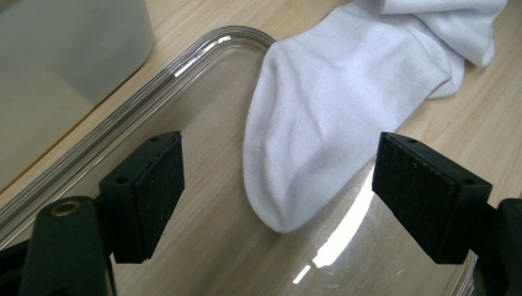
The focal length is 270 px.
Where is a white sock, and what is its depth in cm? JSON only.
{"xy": [333, 105], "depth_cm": 13.9}
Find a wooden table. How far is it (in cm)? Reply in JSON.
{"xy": [485, 123], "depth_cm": 17.0}
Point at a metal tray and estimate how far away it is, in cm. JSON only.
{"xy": [203, 79], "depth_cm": 15.1}
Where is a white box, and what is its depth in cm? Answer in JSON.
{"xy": [67, 42], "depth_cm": 9.5}
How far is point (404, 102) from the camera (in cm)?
15.4
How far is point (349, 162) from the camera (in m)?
0.138
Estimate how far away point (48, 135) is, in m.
0.121
